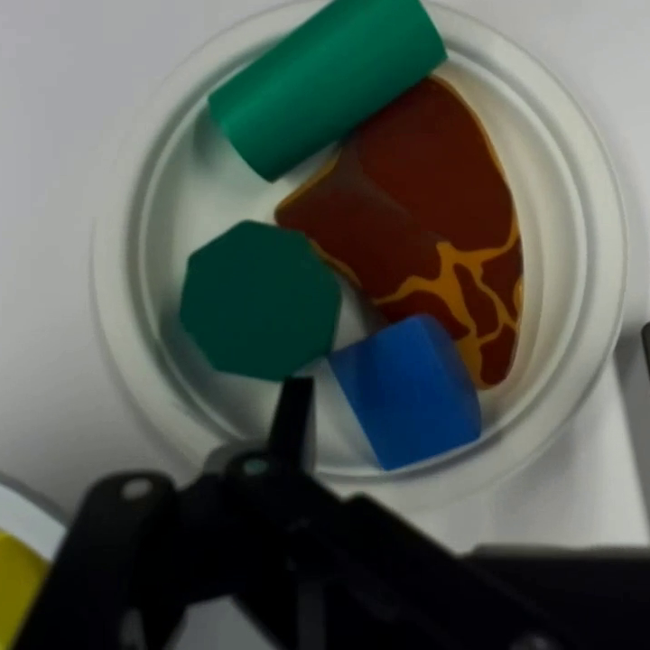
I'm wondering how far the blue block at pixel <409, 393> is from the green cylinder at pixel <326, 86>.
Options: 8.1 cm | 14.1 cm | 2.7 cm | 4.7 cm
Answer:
8.1 cm
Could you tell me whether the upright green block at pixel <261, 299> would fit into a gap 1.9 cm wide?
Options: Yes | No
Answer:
No
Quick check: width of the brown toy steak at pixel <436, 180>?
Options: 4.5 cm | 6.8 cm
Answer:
6.8 cm
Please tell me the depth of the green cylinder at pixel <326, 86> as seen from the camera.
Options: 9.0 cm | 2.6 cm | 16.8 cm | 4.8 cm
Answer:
16.8 cm
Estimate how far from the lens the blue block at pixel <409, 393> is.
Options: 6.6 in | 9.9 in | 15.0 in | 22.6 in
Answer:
6.6 in
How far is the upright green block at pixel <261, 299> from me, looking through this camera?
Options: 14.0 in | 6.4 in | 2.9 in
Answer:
6.4 in
